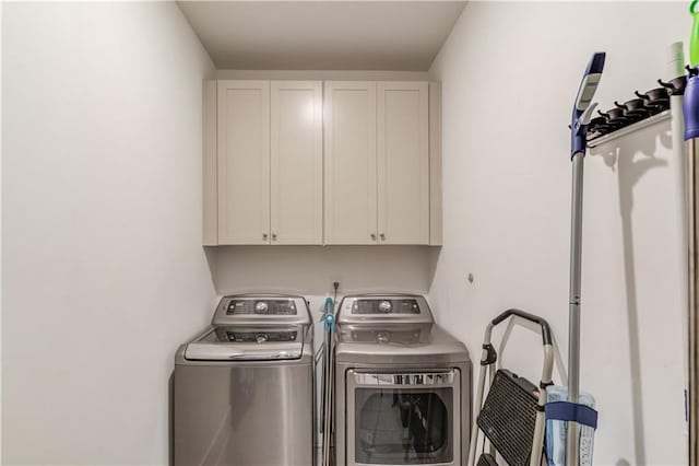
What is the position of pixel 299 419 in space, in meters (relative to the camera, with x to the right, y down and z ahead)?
(-0.23, 0.85, 1.69)

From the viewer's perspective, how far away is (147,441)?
4.92 ft

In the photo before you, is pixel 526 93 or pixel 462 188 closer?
pixel 526 93

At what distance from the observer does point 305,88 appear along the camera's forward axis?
2217mm

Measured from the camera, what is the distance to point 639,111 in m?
0.77

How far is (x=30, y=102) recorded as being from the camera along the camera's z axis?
3.00 feet

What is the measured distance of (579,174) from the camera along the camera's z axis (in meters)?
0.87

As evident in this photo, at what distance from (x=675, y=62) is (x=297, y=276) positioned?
7.02ft

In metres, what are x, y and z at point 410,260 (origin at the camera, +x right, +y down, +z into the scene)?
(0.42, 0.19, 2.53)

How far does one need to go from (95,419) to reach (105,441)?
0.35 ft

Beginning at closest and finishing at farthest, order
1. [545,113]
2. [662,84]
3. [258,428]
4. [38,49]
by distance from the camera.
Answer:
1. [662,84]
2. [38,49]
3. [545,113]
4. [258,428]

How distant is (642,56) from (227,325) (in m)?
2.22

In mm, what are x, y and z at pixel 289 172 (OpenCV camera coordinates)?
(-357, -363, 2213)

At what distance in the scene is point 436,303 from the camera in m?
2.37

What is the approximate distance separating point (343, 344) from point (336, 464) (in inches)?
21.5

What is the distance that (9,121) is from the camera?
855mm

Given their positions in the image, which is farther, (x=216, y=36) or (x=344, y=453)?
(x=216, y=36)

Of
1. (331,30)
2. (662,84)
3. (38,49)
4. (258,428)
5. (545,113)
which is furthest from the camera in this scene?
(331,30)

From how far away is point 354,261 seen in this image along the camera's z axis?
2.51 metres

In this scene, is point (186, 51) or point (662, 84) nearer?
point (662, 84)

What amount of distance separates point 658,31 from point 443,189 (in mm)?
1432

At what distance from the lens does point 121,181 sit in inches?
51.2

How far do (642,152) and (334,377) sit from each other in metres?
1.47
